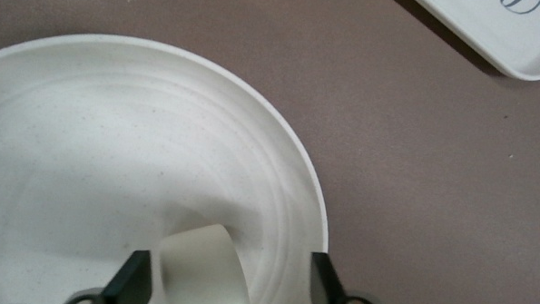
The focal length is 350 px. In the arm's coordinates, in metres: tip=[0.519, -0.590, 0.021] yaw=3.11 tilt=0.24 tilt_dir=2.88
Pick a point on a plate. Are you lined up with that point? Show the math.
Plate: pixel (96, 152)
Going straight down, the gripper lands at: (230, 279)
Gap right in the picture ≈ -0.058 m
Gap up in the picture ≈ 0.060 m
Picture right, in the arm's axes = (cos(yaw), sin(yaw)) = (cos(3.11), sin(3.11)) = (-1.000, 0.032)
Picture up, in the arm's axes = (-sin(yaw), cos(yaw)) = (-0.032, -1.000)
Move = gap right × picture right + gap up × picture up = -0.058 × (-1.000, 0.032) + 0.060 × (-0.032, -1.000) = (0.056, -0.062) m
Target = tip + move = (0.519, -0.590) + (0.056, -0.062) = (0.575, -0.652) m
Length of the move = √(0.056² + (-0.062)²) = 0.084 m
Lined up (within 0.02 m)? 0.084 ≥ 0.02, so no
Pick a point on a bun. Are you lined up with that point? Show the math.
Bun: pixel (205, 292)
Going straight down, the gripper lands at: (230, 279)
Gap right in the picture ≈ -0.013 m
Gap up in the picture ≈ 0.003 m
Picture right, in the arm's axes = (cos(yaw), sin(yaw)) = (cos(3.11), sin(3.11)) = (-1.000, 0.032)
Picture up, in the arm's axes = (-sin(yaw), cos(yaw)) = (-0.032, -1.000)
Move = gap right × picture right + gap up × picture up = -0.013 × (-1.000, 0.032) + 0.003 × (-0.032, -1.000) = (0.013, -0.003) m
Target = tip + move = (0.519, -0.590) + (0.013, -0.003) = (0.532, -0.593) m
Length of the move = √(0.013² + (-0.003)²) = 0.013 m
Lined up (within 0.02 m)? 0.013 < 0.02, so yes
